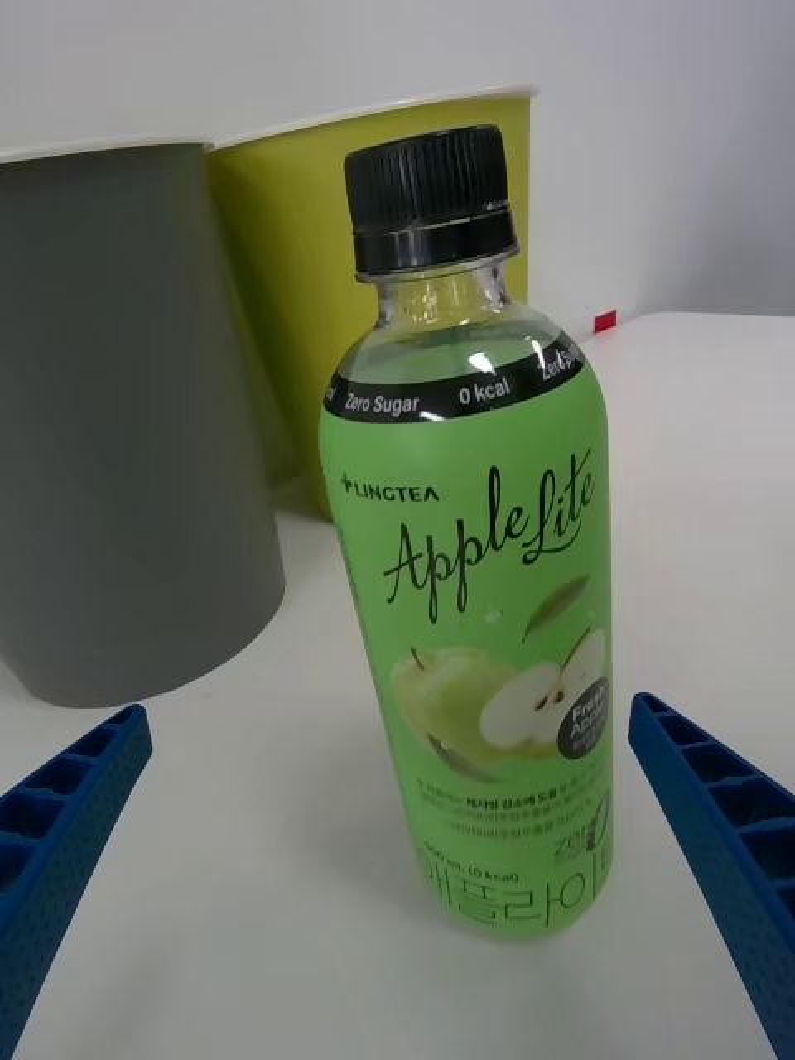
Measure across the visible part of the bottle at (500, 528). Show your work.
Actual size ≈ 5.9 cm
Endpoints: (345, 564), (608, 504)
Size in the image = √((608 − 345)² + (564 − 504)²) = 270 px
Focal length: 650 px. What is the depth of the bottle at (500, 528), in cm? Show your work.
Depth = focal length × actual size ÷ size in the image = 650 × 5.9 ÷ 270 = 14.2 cm
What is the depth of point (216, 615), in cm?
32.2
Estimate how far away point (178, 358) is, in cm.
26.8
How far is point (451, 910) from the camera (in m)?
0.19
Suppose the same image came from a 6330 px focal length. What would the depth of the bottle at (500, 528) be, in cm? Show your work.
Depth = focal length × actual size ÷ size in the image = 6330 × 5.9 ÷ 270 = 138.3 cm
